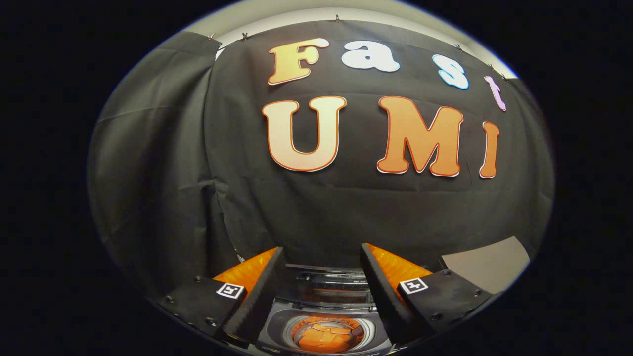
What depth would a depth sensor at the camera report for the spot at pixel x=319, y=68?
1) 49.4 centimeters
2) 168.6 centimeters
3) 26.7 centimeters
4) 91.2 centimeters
1
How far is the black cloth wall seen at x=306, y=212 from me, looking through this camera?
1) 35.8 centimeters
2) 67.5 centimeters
2
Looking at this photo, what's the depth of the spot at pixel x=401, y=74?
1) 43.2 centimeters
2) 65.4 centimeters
1
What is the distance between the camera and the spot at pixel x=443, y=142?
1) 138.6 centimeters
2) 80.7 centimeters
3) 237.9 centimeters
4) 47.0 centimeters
4
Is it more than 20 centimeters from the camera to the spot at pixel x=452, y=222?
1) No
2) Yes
2
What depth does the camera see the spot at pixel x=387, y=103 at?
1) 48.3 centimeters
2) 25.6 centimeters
1
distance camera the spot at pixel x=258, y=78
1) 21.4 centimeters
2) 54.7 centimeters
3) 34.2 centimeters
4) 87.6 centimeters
2
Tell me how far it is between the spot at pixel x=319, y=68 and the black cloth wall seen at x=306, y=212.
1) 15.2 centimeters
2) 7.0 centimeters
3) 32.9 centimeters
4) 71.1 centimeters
4
